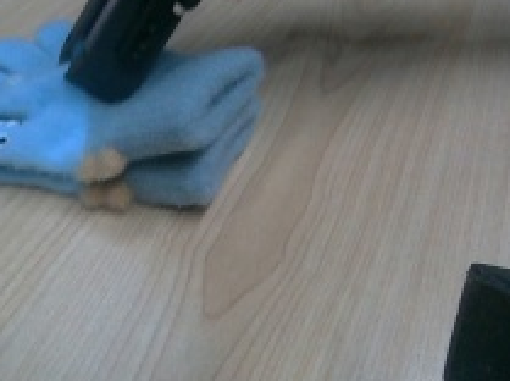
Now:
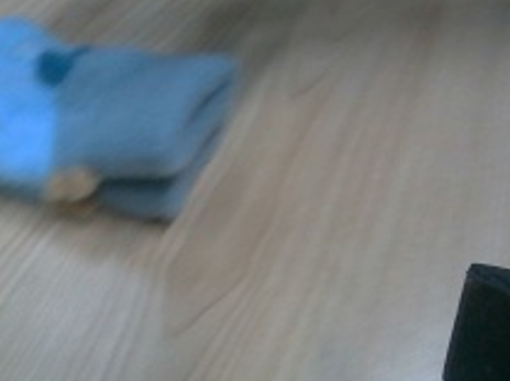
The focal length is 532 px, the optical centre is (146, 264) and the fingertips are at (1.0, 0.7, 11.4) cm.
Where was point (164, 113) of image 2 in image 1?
[188, 93]
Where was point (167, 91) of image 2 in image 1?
[192, 77]
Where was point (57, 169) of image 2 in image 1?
[89, 152]
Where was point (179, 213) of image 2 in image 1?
[214, 200]
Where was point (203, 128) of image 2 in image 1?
[230, 110]
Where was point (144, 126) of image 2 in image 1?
[169, 106]
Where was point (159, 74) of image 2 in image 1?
[186, 67]
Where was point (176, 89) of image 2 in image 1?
[201, 74]
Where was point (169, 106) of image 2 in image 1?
[193, 87]
